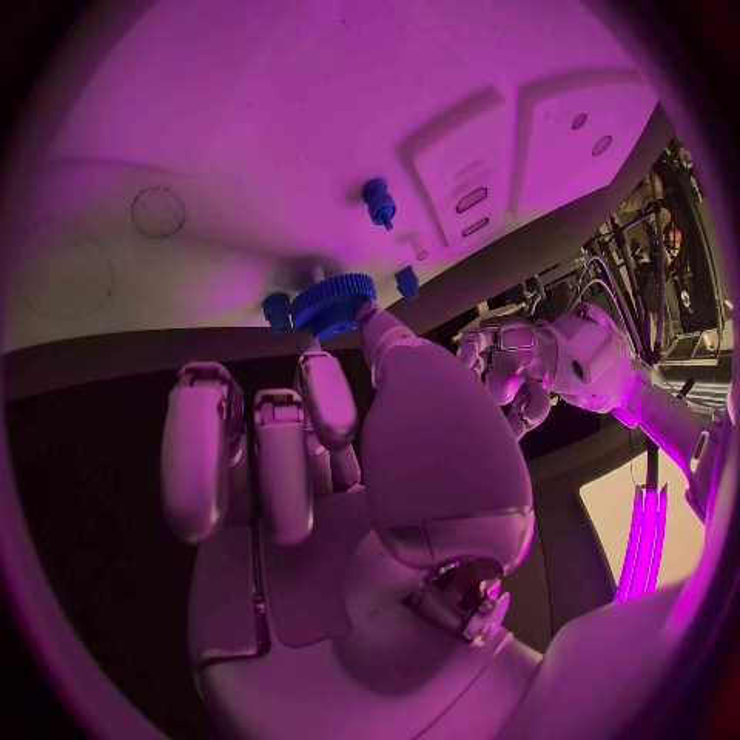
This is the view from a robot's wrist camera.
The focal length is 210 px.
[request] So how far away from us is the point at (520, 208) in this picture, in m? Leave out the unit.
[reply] 0.122
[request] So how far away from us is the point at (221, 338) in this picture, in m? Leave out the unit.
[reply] 0.169
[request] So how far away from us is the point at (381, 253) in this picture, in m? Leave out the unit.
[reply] 0.150
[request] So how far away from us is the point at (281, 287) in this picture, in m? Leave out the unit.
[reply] 0.138
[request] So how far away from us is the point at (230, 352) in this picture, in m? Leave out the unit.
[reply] 0.208
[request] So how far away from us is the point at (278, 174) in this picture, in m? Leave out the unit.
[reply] 0.065
